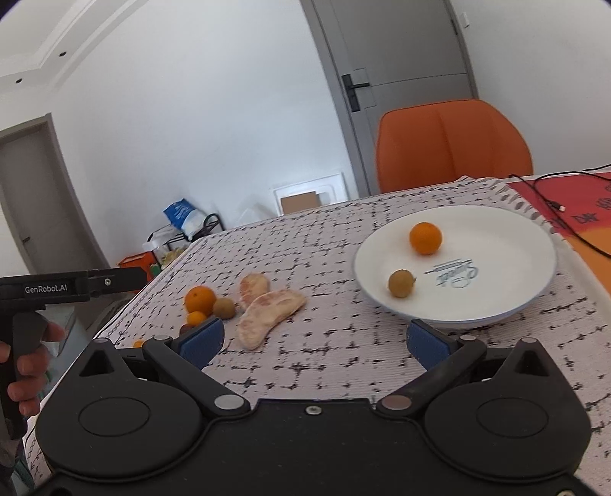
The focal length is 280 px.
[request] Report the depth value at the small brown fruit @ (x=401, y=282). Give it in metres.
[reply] 0.254 metres
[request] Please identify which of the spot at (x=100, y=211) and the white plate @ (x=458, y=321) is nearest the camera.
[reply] The white plate @ (x=458, y=321)
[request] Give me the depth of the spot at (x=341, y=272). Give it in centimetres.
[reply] 34.4 centimetres
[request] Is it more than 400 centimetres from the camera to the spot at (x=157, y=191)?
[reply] No
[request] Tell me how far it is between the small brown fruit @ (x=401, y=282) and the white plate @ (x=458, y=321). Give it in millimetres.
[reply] 84 millimetres
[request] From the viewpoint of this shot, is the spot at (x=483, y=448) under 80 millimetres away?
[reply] Yes
